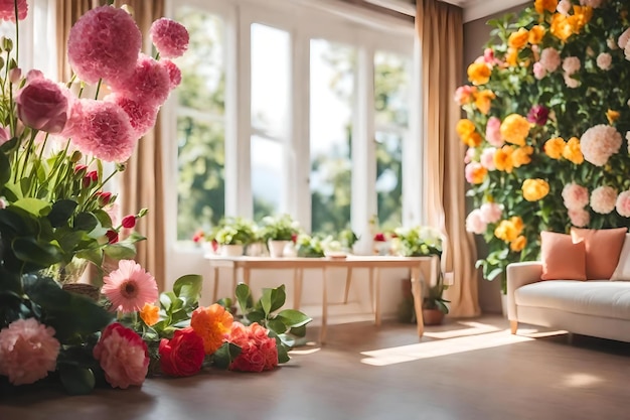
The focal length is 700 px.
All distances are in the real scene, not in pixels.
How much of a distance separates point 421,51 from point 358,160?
1.11 m

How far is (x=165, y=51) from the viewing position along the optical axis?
74.7 inches

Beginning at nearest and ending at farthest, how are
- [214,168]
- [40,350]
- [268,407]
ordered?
[40,350]
[268,407]
[214,168]

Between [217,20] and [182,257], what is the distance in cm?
184

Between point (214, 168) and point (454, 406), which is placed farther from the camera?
point (214, 168)

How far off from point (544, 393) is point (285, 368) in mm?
1210

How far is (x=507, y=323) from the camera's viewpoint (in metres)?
5.57

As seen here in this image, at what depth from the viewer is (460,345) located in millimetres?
4383

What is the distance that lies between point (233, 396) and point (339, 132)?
12.3ft

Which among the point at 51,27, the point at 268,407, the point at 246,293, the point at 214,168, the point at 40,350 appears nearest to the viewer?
the point at 40,350

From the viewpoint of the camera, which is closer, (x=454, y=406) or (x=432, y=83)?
(x=454, y=406)

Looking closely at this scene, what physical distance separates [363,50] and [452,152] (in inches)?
47.6

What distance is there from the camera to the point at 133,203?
4.55 meters

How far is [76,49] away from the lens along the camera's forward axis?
5.60ft

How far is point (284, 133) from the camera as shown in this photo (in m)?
5.73

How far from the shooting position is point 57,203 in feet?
6.52

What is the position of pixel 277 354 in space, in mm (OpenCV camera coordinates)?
(-180, 685, 3316)

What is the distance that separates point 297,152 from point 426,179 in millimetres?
1254

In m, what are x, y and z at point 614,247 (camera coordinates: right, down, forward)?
(2.05, 0.26, 4.78)

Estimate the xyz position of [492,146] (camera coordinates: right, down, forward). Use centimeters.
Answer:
(150, -54, 591)

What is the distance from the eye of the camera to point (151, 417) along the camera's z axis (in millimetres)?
2334

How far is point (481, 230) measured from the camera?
229 inches

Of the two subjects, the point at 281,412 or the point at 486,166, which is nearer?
the point at 281,412
